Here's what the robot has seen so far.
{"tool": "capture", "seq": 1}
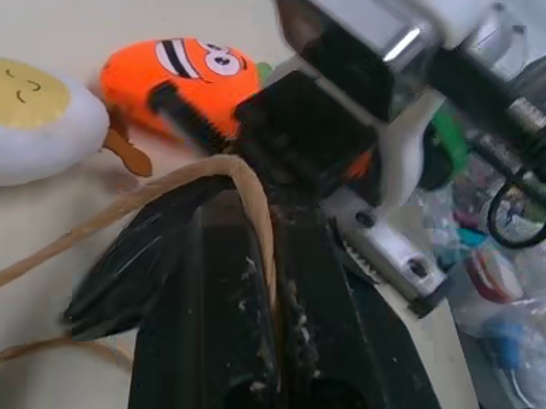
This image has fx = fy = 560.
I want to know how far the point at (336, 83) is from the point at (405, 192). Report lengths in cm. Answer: 7.8 cm
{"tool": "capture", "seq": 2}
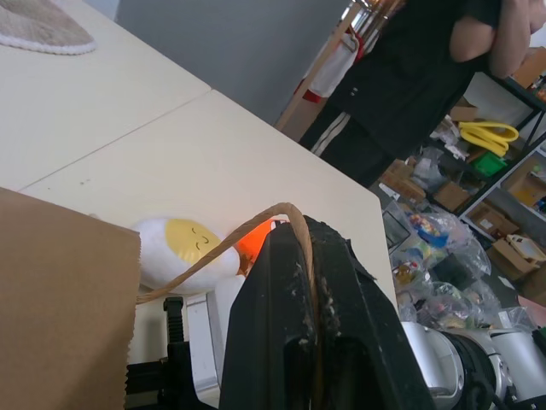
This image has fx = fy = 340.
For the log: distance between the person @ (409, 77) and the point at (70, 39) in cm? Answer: 78.2 cm
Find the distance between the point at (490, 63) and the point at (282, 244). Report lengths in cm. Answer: 105.1 cm
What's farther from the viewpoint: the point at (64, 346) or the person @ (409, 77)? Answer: The person @ (409, 77)
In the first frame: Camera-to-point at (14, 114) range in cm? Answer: 23.4 cm
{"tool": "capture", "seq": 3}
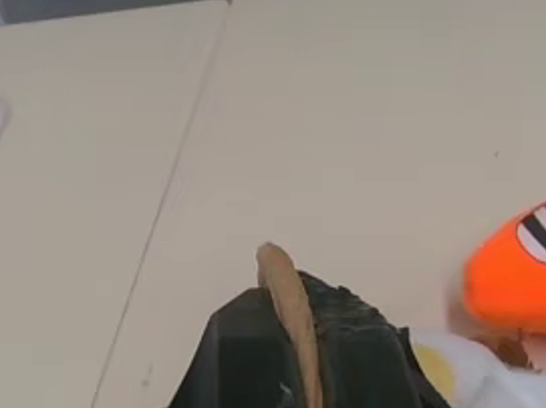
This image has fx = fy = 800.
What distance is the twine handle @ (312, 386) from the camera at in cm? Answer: 7.0 cm
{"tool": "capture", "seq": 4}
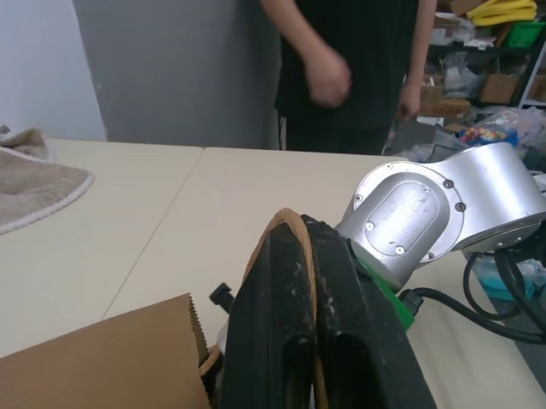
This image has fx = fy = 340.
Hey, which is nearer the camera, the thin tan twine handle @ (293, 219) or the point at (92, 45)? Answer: The thin tan twine handle @ (293, 219)
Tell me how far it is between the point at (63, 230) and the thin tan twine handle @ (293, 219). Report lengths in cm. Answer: 44.8 cm
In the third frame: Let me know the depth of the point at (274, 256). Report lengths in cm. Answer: 9.6 cm
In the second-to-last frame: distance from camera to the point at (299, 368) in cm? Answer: 7.2 cm
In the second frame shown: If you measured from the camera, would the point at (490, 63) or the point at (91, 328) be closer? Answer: The point at (91, 328)
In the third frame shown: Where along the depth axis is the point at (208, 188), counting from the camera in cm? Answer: 47.1 cm
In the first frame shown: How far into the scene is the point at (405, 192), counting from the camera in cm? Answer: 22.8 cm
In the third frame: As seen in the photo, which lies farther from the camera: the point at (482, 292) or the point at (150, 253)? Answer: The point at (150, 253)
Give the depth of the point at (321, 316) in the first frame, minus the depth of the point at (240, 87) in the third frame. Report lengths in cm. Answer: -49.1 cm
